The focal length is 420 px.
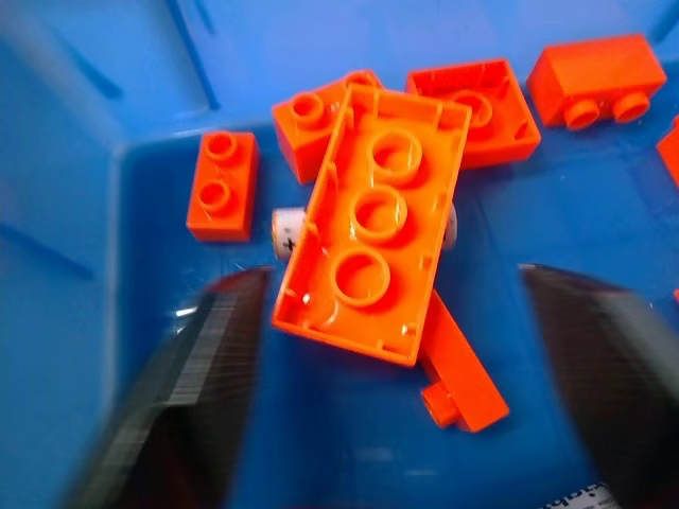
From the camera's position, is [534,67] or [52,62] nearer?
[52,62]

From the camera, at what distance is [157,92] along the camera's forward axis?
127 millimetres

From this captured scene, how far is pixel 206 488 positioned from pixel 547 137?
138 millimetres

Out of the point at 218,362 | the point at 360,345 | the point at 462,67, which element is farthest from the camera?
the point at 462,67

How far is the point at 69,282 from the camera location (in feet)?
0.365

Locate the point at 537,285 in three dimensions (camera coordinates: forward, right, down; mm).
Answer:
(92, 45, 7)

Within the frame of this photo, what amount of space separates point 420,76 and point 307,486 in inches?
4.53

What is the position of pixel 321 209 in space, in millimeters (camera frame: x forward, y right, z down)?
(105, -3, -11)

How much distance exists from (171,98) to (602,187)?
0.453 ft

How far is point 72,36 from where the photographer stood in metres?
0.105

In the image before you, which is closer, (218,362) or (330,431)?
(218,362)

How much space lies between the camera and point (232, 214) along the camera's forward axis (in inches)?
4.69

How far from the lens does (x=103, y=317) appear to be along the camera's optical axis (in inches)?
4.62

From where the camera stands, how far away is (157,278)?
12.4 cm

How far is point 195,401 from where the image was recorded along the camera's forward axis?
0.198ft

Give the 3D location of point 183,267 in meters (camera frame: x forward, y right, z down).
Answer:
(0.125, -0.046, 0.004)

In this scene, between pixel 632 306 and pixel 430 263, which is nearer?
pixel 632 306

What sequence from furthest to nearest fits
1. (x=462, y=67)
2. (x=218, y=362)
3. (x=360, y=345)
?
(x=462, y=67), (x=360, y=345), (x=218, y=362)

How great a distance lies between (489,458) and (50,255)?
0.405 feet

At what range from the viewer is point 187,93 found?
0.129 meters

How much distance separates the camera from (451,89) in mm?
127

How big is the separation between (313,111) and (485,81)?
0.054 metres

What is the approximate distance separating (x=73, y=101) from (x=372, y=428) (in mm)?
123
